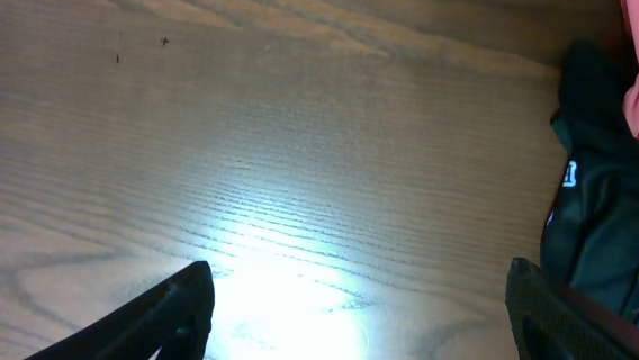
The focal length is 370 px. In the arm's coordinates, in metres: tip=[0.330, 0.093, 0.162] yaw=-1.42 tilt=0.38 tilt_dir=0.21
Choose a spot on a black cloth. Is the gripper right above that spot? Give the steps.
Black cloth: at (614, 236)
Spot straight below the gripper: (362, 191)
Offset right in the picture ≈ 0.158 m
Offset up in the picture ≈ -0.021 m
Picture right, in the arm's axes = (cos(yaw), sin(yaw)) = (cos(-1.42), sin(-1.42)) = (0.150, -0.989)
Picture up, in the arm's axes = (-sin(yaw), cos(yaw)) = (0.989, 0.150)
Move = offset right × picture right + offset up × picture up = 0.158 × (0.150, -0.989) + (-0.021) × (0.989, 0.150) = (0.003, -0.159) m
Target = tip + move = (0.330, 0.093) + (0.003, -0.159) = (0.333, -0.066) m
Distance to move = √(0.003² + (-0.159)²) = 0.159 m
Lined up (within 0.02 m)? 0.159 ≥ 0.02, so no
